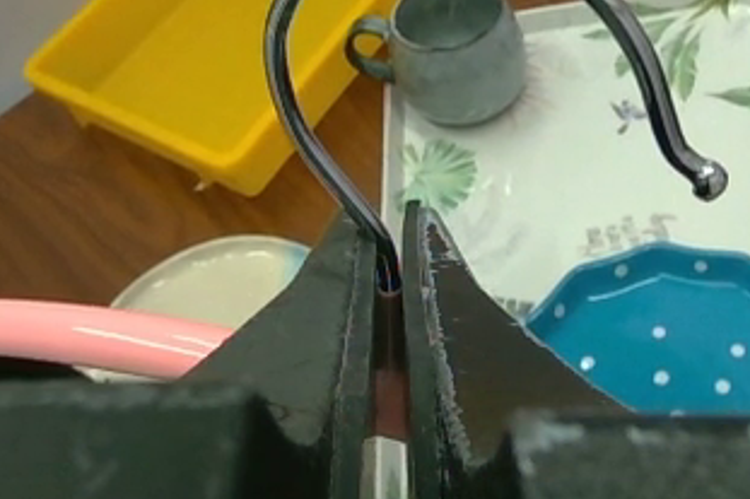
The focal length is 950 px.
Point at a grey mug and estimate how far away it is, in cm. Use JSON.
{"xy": [454, 30], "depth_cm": 68.0}
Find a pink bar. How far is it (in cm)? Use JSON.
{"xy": [47, 331], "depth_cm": 16.5}
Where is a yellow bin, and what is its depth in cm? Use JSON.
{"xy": [157, 61], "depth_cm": 83.6}
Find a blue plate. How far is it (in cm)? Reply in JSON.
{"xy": [674, 326], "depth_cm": 55.1}
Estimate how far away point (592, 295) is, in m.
0.572
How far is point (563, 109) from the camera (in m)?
0.692
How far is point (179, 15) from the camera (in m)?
0.870
